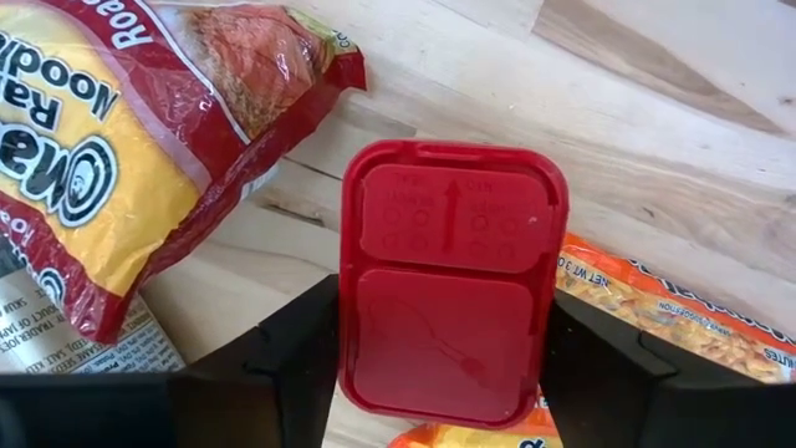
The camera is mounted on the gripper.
Is it the small red box or the orange packet that's farther from the camera?
Answer: The orange packet.
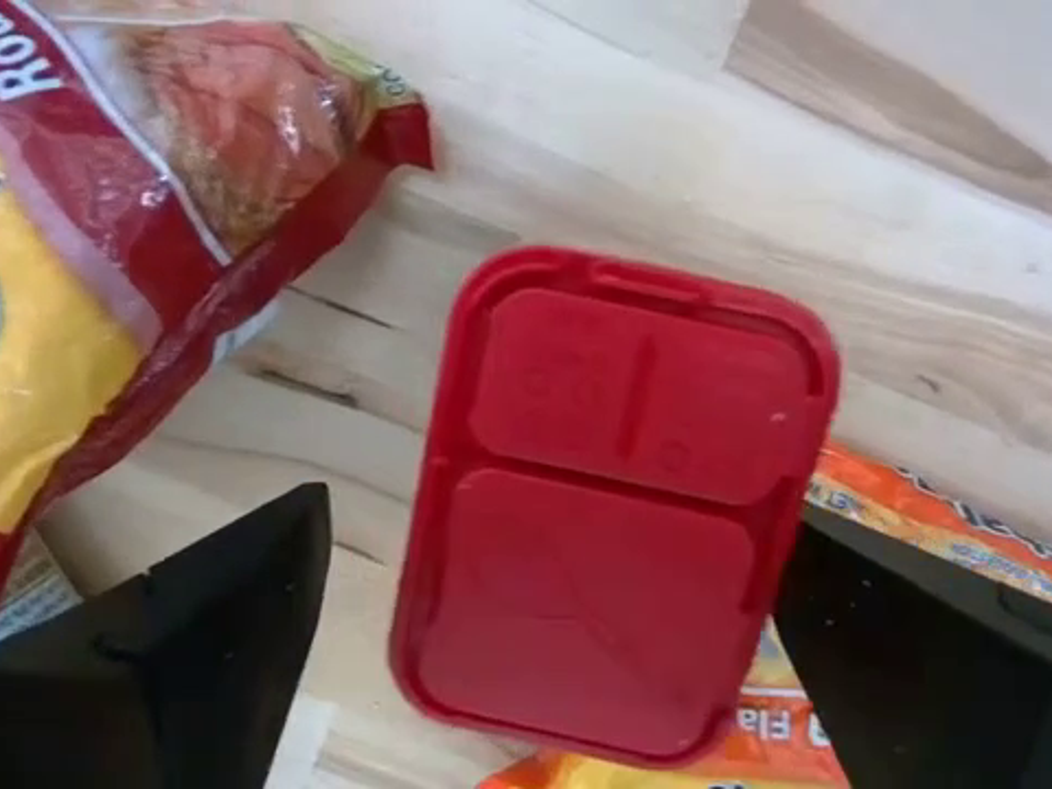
Is it the flat red rectangular tin or the orange packet that's farther from the camera?
Answer: The orange packet.
